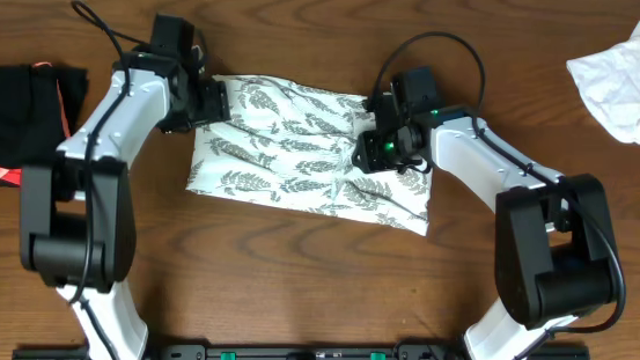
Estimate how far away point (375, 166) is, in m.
0.829
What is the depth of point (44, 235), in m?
0.486
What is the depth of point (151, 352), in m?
0.707
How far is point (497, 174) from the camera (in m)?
0.528
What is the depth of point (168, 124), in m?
0.832
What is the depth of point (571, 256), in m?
0.482
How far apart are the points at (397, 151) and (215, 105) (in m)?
0.285
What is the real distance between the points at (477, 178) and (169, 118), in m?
0.471
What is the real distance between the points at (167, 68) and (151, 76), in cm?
2.6
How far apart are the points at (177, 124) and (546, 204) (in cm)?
53.1
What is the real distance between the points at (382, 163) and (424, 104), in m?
0.136
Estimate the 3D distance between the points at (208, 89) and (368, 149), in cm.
26.7
